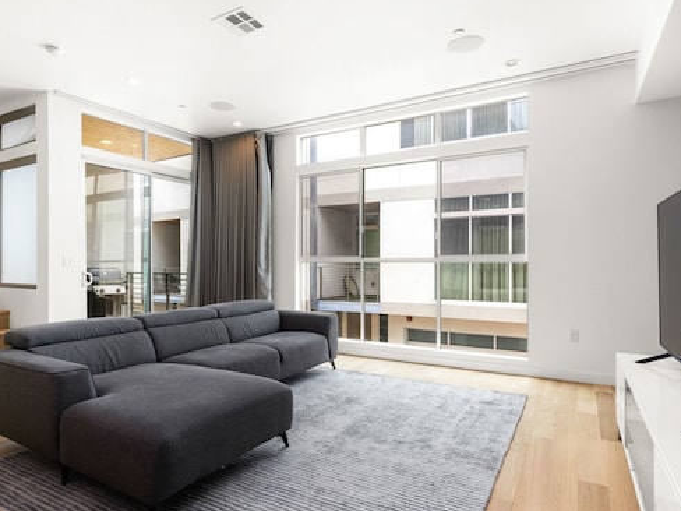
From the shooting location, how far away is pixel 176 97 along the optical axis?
14.6ft

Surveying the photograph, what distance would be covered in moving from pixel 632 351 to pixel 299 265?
3433mm

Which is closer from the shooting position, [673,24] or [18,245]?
[673,24]

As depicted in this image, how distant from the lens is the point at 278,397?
2339 mm

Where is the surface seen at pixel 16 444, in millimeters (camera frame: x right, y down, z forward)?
(-1874, 1092, 2421)

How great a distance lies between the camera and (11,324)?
14.4ft

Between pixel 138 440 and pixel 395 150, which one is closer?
pixel 138 440

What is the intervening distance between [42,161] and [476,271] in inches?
175

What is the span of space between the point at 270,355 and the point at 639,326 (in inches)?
119

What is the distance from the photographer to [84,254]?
4369mm

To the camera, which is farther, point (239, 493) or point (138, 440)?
point (239, 493)

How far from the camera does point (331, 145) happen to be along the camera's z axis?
18.1ft

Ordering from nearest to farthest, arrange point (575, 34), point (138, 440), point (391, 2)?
point (138, 440) < point (391, 2) < point (575, 34)

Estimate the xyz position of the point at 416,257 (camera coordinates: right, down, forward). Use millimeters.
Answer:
(819, 23, 5031)

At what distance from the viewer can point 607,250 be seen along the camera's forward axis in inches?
158

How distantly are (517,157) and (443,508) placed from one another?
3.52 metres

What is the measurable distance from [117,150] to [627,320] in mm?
5257

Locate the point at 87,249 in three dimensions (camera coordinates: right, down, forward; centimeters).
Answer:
(-268, -7, 451)

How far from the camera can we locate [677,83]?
11.5 ft

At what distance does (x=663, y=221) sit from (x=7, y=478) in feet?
12.1

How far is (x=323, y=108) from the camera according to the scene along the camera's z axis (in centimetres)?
490

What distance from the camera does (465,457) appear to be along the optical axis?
2481mm

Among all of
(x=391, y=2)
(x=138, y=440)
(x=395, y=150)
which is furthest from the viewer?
(x=395, y=150)
